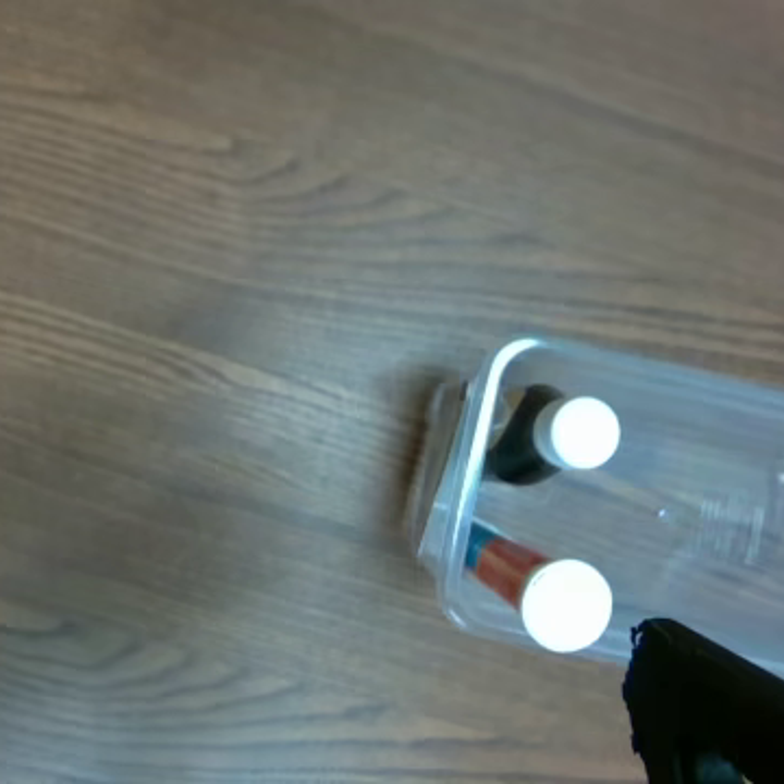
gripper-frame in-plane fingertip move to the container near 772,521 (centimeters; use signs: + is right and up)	(28.8, -17.9)
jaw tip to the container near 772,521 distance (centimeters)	43.4
